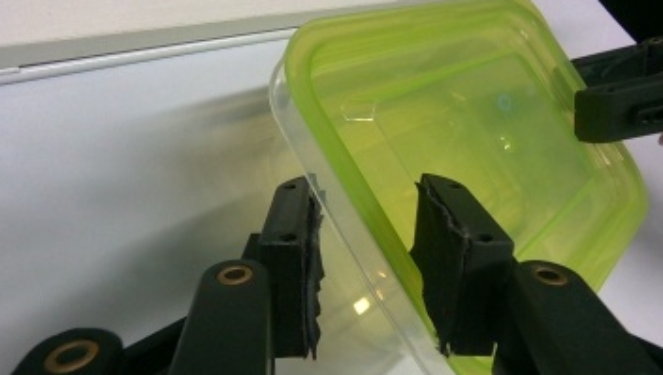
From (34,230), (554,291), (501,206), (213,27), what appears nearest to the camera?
(554,291)

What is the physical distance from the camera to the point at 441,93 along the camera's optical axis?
0.618ft

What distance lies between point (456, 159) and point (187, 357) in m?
0.16

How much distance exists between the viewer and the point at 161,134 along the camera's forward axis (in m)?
0.14

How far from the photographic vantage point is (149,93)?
148 millimetres

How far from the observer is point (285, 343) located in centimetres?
8.1

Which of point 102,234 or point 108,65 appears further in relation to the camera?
point 108,65

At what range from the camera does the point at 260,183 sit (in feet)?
0.49

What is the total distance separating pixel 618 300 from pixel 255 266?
220 mm

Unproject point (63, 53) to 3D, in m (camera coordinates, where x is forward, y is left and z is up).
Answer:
(0.132, 0.087, 0.043)

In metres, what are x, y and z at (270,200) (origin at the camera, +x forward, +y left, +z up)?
(0.149, 0.022, -0.005)

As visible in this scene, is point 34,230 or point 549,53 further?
point 549,53

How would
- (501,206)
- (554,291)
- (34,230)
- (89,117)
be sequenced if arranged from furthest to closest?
(501,206) → (89,117) → (34,230) → (554,291)

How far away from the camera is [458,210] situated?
0.09 m

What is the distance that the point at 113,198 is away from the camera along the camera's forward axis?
125 millimetres

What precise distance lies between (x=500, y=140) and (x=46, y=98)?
7.23 inches

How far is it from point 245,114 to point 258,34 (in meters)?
0.04

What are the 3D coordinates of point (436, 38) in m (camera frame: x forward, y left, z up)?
(0.181, -0.046, 0.065)

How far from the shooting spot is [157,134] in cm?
14.2

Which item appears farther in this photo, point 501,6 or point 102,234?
point 501,6

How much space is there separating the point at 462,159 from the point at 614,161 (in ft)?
0.26

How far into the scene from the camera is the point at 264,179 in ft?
0.50
